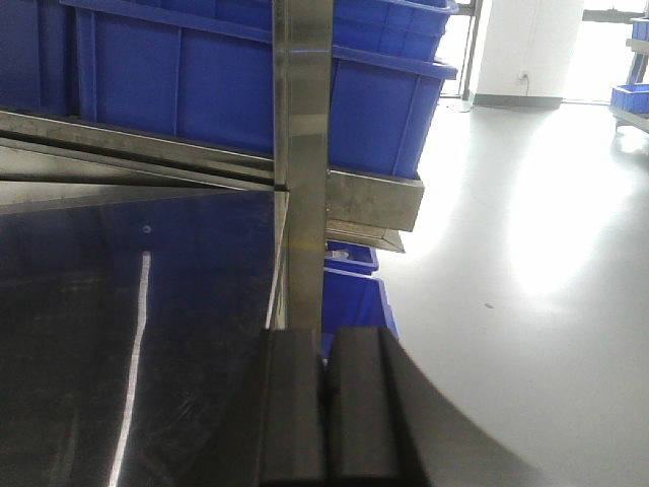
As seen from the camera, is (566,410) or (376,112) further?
(566,410)

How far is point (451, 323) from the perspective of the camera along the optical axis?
70.19 inches

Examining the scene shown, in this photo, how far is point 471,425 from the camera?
80 mm

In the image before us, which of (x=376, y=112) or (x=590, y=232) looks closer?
(x=376, y=112)

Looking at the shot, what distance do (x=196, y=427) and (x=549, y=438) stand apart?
1.241m

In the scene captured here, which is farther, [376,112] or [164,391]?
[376,112]

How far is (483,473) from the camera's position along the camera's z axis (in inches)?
2.63

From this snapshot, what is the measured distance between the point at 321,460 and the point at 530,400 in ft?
4.953

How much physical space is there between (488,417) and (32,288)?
1246 mm

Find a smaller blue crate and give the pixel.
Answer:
[355,294]

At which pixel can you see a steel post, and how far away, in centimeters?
(302, 152), 61.3 centimeters

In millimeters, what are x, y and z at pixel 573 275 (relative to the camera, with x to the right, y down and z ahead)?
(1037, 202, 2105)

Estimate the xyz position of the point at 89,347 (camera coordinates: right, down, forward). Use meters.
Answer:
(-0.152, 0.078, 0.328)

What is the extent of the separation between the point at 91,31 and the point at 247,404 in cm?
66.6

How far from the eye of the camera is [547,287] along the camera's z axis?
201.0cm

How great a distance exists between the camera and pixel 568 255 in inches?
89.26

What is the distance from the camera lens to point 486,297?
1.941 m

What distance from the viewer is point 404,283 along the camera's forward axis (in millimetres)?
2050

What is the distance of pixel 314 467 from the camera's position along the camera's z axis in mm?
75
